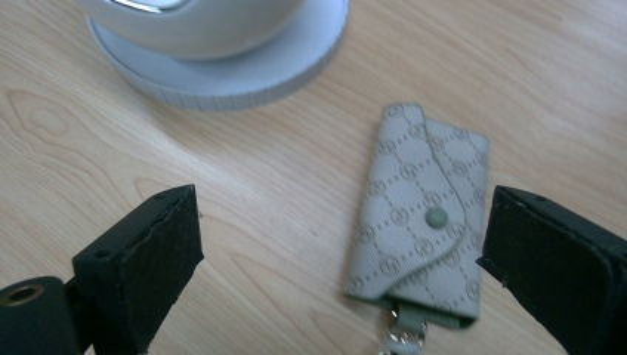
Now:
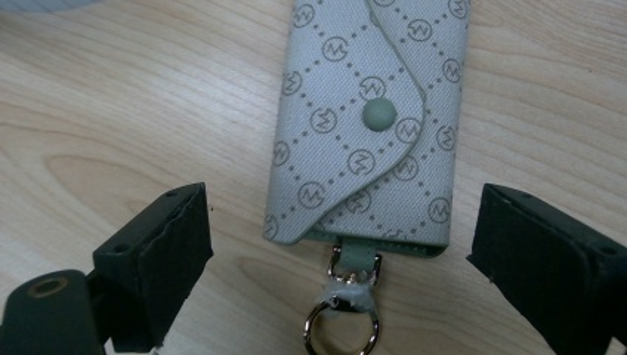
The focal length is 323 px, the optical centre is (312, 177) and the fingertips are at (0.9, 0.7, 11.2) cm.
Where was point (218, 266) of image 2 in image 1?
[295, 317]
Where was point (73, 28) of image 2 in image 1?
[215, 124]
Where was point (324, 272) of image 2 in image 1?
[379, 333]
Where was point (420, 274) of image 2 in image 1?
[452, 344]
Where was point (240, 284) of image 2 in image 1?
[311, 334]
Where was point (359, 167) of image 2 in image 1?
[422, 250]
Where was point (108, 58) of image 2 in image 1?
[236, 147]
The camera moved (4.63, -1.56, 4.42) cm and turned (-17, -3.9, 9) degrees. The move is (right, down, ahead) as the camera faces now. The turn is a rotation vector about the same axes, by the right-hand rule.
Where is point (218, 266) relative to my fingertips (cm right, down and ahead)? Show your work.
Match in image 1: (295, 317)
Lens distortion: small
Without the rotation = (295, 317) rotated by (17, 3.9, -9) degrees = (331, 213)
Parallax in x = 331 - 218 = 113 px
Pixels from centre = 331 - 312 = 19 px
Depth = (focal length * move right - pixels from centre * move ahead) / parallax = (323 * 4.63 - 19 * 4.42) / 113 = (1495.49 - 83.98) / 113 = 1411.51 / 113 = 12.5 cm
Right of the camera = (x - centre x) * depth / focal length = (218 - 312) * 12.5 / 323 = -3.6 cm
Down from the camera = (y - centre y) * depth / focal length = (266 - 177) * 12.5 / 323 = 3.4 cm
From the fingertips = (right, down, depth) - fingertips = (-3.6, 3.4, 12.5) - (0.9, 0.7, 11.2) = (-4.5, 2.7, 1.3) cm
Between the fingers? no
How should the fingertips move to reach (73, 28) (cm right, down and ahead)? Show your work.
Match in image 1: (215, 124)
Lens distortion: small
Without the rotation = (215, 124) rotated by (17, 3.9, -9) degrees = (215, 36)
Parallax in x = 215 - 73 = 142 px
Pixels from centre = 215 - 312 = -97 px
Depth = (focal length * move right - pixels from centre * move ahead) / parallax = (323 * 4.63 - (-97) * 4.42) / 142 = (1495.49 - (-428.74)) / 142 = 1924.23 / 142 = 13.6 cm
Right of the camera = (x - centre x) * depth / focal length = (73 - 312) * 13.6 / 323 = -10.1 cm
Down from the camera = (y - centre y) * depth / focal length = (28 - 177) * 13.6 / 323 = -6.3 cm
From the fingertips = (right, down, depth) - fingertips = (-10.1, -6.3, 13.6) - (0.9, 0.7, 11.2) = (-11.0, -7.0, 2.4) cm
Between the fingers? no
